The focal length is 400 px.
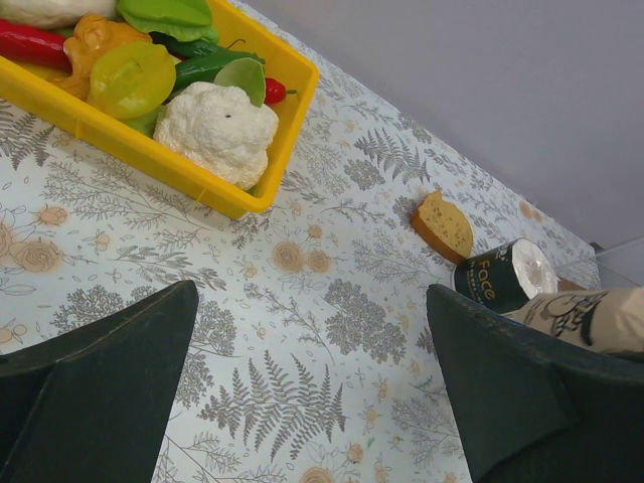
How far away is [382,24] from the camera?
59.4 cm

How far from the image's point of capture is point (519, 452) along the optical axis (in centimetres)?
8.4

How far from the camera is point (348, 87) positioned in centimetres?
63.9

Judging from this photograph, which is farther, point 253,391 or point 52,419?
point 253,391

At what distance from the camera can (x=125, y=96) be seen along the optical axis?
1.114 feet

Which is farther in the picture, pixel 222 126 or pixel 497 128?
pixel 497 128

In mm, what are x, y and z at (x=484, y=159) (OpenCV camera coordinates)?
(331, -167, 764)

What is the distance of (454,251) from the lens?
0.584m

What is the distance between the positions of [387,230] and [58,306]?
400mm

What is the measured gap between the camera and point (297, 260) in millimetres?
461

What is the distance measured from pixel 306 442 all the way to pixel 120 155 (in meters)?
0.337

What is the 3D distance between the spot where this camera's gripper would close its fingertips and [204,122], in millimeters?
267

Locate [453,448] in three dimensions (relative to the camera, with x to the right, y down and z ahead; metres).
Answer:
(0.170, 0.248, 0.478)

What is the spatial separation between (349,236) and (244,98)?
218mm

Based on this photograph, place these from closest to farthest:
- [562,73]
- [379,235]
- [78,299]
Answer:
[78,299], [379,235], [562,73]

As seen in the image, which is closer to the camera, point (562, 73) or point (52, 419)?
point (52, 419)

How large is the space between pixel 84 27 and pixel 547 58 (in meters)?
0.619

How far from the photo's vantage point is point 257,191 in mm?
416

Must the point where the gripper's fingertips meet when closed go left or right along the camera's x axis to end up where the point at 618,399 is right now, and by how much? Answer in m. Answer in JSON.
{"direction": "right", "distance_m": 0.045}

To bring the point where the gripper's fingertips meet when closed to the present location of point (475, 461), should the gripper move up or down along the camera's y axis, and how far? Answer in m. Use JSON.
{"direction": "down", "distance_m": 0.041}

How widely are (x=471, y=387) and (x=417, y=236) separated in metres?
0.493

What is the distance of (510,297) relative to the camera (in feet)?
1.684

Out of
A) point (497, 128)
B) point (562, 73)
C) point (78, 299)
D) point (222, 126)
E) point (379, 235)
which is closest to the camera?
point (78, 299)

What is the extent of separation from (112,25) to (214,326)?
312 millimetres

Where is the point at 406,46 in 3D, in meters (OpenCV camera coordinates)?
(0.145, -0.312, 0.616)

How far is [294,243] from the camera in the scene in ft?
1.533

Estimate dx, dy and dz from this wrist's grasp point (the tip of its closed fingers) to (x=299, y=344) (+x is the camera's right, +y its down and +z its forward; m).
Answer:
(-0.014, 0.088, 0.272)
